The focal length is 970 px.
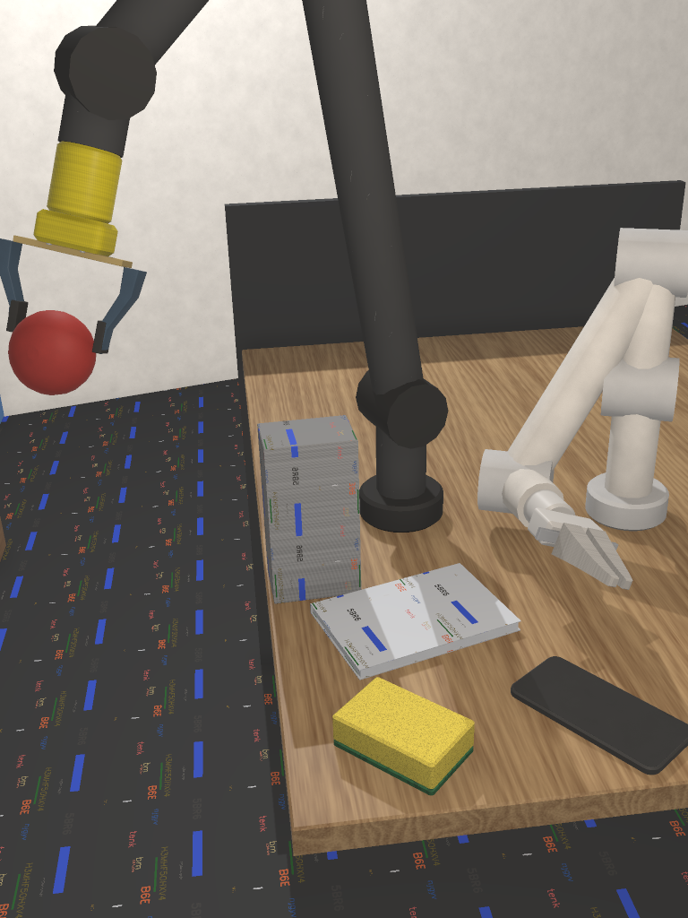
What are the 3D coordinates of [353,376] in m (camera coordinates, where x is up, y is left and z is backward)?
(0.137, -0.016, -1.605)

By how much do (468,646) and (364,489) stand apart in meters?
0.284

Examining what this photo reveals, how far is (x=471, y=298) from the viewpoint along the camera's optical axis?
5.746 feet

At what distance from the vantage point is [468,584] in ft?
3.332

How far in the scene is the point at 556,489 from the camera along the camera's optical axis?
104.9cm

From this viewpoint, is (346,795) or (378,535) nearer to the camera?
(346,795)

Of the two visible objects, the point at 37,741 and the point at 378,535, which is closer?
the point at 378,535

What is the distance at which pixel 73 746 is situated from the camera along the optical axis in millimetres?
1833

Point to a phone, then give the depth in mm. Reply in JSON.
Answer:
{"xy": [603, 714], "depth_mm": 835}

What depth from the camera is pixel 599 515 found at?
113.8 cm

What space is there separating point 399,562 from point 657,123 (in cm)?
328.8

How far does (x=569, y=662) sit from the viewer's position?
2.957ft

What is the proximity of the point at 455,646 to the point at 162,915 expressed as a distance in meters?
0.854

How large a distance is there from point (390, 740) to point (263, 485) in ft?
1.027

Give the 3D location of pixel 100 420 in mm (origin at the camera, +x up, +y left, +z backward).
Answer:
(130, 813, -3241)

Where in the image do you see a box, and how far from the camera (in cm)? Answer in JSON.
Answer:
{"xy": [311, 507], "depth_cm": 97.2}

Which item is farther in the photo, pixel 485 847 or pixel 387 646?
pixel 485 847

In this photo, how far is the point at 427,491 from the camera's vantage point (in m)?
1.156

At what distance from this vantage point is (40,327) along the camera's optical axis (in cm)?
89.1
